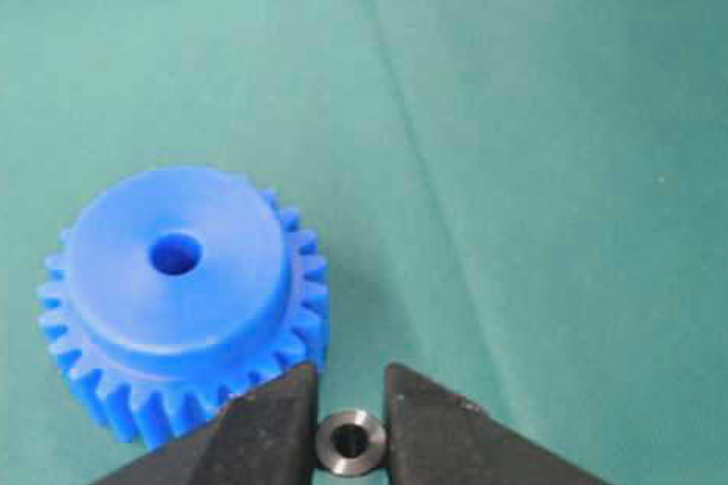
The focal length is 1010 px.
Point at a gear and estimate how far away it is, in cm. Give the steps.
Location: (185, 296)
Endpoints: (52, 356), (312, 231)
Size in pixels = sqrt((312 - 52)**2 + (356 - 231)**2) = 288 px
True size ~ 7.9 cm
Depth = focal length * true size / size in pixels = 1010 * 7.9 / 288 = 27.7 cm
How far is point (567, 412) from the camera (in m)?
0.29
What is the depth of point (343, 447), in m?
0.15
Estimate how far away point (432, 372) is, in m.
0.30
